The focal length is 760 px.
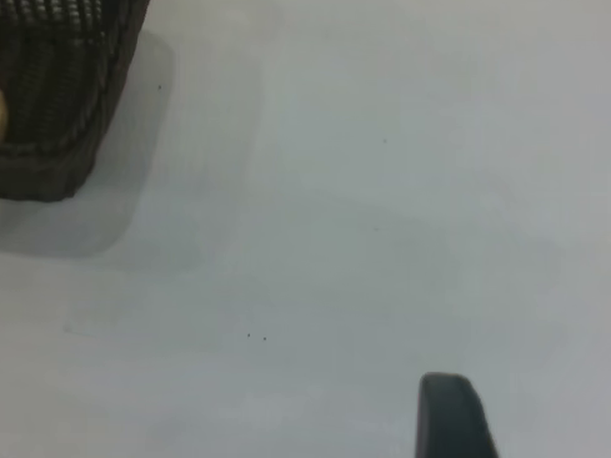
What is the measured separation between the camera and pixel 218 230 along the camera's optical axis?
1.647 ft

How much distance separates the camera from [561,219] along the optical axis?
0.526m

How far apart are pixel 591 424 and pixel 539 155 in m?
0.198

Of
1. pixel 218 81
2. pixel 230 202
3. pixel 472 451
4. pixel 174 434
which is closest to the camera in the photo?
pixel 472 451

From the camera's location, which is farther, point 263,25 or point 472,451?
point 263,25

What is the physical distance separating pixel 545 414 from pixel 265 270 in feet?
0.623

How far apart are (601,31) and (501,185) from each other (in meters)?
0.186

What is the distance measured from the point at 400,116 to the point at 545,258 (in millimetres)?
147

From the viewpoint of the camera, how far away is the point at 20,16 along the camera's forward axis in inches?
21.64

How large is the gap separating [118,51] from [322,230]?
0.564ft

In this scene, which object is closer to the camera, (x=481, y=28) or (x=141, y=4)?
(x=141, y=4)

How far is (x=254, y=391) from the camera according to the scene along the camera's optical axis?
44.6 cm

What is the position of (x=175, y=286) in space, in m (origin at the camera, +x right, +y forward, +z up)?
(-0.082, 0.478, -0.036)

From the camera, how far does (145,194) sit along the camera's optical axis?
51.3 cm

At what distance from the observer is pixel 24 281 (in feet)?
1.551

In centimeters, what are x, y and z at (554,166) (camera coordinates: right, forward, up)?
(17.7, 55.0, 4.5)

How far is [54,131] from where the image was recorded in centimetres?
51.3

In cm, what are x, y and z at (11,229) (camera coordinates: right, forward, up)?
(-19.0, 49.2, 0.0)

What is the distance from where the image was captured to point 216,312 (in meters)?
0.471

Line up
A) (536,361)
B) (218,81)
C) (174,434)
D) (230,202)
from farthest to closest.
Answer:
(218,81), (230,202), (536,361), (174,434)

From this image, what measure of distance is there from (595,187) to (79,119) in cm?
35.2

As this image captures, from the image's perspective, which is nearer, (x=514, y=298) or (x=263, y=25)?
(x=514, y=298)

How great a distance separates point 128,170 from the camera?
0.522 m
